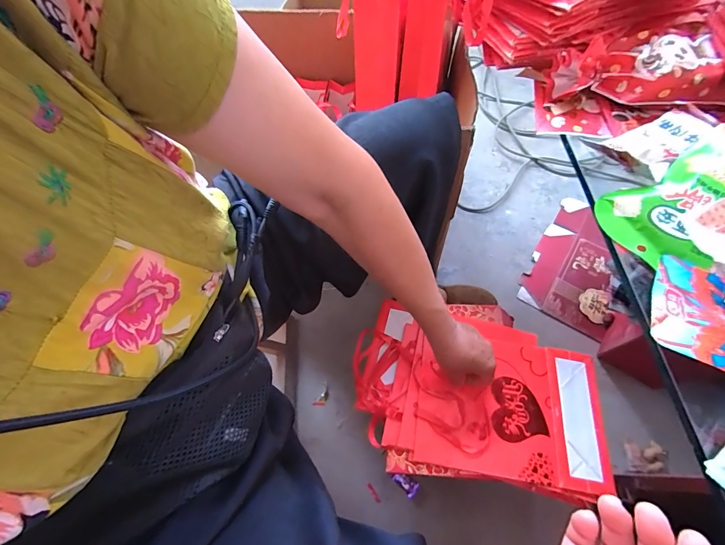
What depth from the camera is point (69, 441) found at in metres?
0.200

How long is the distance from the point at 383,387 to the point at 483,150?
0.837 metres

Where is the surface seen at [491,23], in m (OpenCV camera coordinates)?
(0.181, -0.347, 0.477)

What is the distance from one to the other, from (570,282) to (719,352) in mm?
643

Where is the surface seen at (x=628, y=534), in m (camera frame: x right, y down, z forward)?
(0.168, 0.166, 0.216)

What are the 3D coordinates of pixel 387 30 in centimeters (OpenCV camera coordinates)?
(3.9, -38.3, 54.1)

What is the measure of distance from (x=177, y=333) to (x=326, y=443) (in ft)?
1.707

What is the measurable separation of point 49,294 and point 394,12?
0.562 m

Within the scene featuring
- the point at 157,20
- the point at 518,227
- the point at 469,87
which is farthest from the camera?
the point at 518,227

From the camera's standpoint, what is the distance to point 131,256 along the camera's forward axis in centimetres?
21.5

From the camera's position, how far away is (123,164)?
8.00 inches

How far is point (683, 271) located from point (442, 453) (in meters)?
0.347

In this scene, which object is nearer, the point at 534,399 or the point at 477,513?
the point at 534,399

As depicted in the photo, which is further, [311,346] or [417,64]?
[311,346]

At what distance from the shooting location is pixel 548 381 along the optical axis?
509 mm

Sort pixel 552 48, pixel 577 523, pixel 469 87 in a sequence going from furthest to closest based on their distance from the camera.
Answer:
pixel 469 87 > pixel 552 48 > pixel 577 523

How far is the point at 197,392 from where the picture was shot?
26.4cm

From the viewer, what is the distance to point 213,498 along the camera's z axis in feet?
0.878

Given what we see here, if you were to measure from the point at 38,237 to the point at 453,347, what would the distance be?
0.379m

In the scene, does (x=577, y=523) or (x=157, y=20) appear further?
(x=577, y=523)

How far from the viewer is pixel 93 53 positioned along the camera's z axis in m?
0.165

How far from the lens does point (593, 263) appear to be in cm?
85.4

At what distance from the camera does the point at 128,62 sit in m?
0.171
